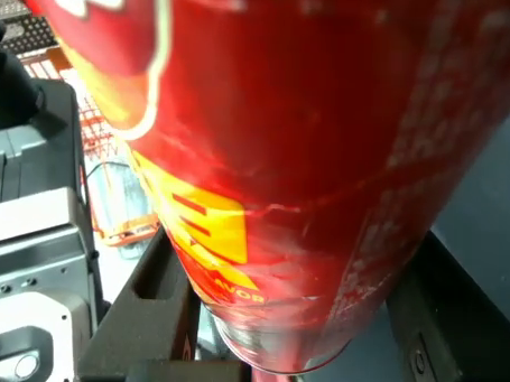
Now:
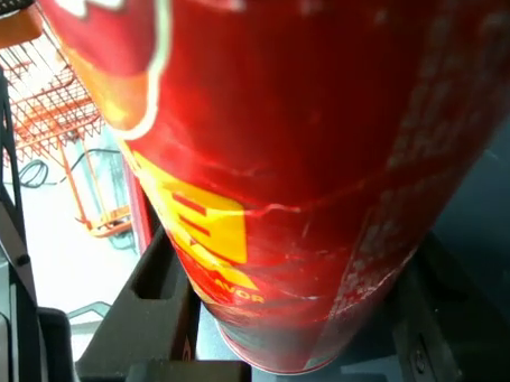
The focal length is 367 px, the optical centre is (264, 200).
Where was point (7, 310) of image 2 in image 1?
[86, 294]
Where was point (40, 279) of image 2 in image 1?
hidden
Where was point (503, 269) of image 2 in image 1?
[501, 274]
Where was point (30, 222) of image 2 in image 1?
hidden
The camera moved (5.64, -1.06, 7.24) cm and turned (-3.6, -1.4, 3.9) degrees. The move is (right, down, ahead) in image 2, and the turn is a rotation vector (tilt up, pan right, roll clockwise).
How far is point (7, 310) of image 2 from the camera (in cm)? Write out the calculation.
Same point in image 1: (86, 294)
Lens distortion: small
Without the rotation = (86, 294) rotated by (3.6, 1.4, -3.9) degrees = (105, 280)
Shift in x = 105 - 7 = 98 px
Pixels from centre = 105 - 264 = -159 px
Depth = (focal length × move right - pixels from centre × move ahead) / shift = (367 × 5.64 - (-159) × 7.24) / 98 = (2069.88 - (-1151.16)) / 98 = 3221.04 / 98 = 32.9 cm
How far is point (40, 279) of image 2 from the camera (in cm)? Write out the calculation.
Same point in image 1: hidden, so can't triangulate
Estimated depth ≈ 125.0 cm
